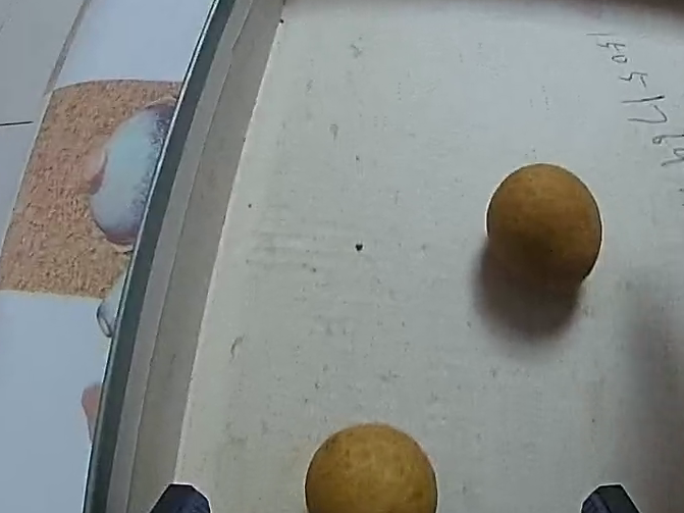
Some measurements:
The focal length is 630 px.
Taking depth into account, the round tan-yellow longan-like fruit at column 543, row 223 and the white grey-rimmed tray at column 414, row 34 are 7.7cm apart.
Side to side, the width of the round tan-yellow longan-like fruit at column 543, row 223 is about 2.4cm.
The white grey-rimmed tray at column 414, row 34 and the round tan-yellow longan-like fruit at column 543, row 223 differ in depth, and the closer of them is the round tan-yellow longan-like fruit.
